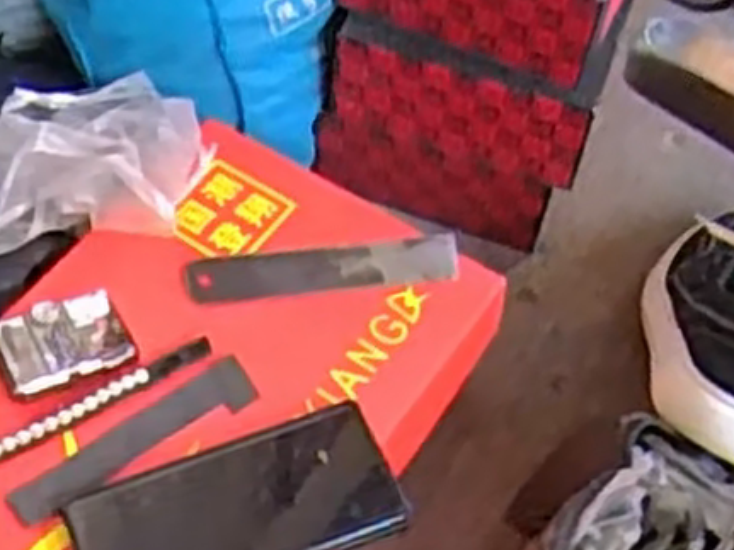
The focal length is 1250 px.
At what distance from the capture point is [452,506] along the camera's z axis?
0.76 metres

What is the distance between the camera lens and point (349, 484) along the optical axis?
0.62 meters

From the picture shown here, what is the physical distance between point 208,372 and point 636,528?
22.8 centimetres

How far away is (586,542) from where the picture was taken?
0.63m

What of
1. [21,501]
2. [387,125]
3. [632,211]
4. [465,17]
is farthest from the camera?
[632,211]

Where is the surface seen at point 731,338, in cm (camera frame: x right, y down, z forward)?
(18.7, 3.2, 66.3)

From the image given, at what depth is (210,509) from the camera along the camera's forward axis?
0.61 meters

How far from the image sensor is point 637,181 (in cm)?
90.3

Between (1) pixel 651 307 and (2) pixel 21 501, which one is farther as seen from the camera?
(1) pixel 651 307

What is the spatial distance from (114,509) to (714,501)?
0.31 m

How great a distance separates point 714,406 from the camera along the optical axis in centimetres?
68.2

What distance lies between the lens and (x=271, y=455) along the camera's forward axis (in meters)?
0.63

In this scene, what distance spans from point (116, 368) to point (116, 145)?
0.13 meters

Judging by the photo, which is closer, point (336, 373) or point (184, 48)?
point (336, 373)

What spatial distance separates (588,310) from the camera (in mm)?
860

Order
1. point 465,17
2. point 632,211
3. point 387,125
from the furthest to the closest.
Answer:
point 632,211
point 387,125
point 465,17

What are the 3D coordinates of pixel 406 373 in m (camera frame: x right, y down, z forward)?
(0.020, 0.052, 0.670)

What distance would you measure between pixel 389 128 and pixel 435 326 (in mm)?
179

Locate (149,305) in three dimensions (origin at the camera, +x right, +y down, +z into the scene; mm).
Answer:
(-120, 17, 680)

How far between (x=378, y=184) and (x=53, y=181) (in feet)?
0.83

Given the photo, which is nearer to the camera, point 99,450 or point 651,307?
point 99,450

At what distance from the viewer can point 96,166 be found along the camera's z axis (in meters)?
0.68

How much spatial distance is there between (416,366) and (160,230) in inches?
6.46
